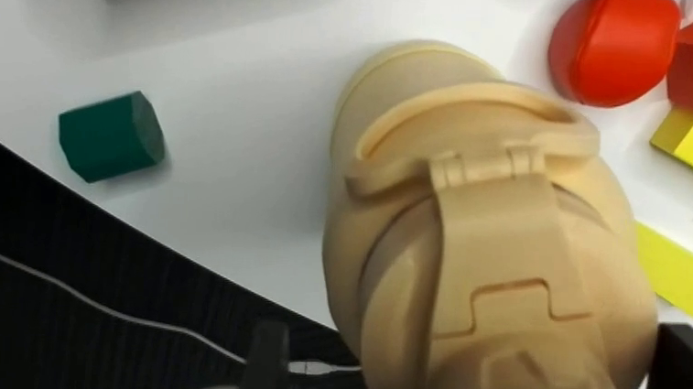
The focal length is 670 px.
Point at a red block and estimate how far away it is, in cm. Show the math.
Location: (612, 42)
Edges: (555, 25), (669, 63)
Apparent size = √((669 - 555)² + (63 - 25)²) = 120 px
True size ≈ 5.9 cm
Depth = focal length · true size / apparent size = 670 · 5.9 / 120 = 32.9 cm
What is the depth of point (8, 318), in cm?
135.6
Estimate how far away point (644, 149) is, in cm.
37.4
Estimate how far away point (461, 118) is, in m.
0.168
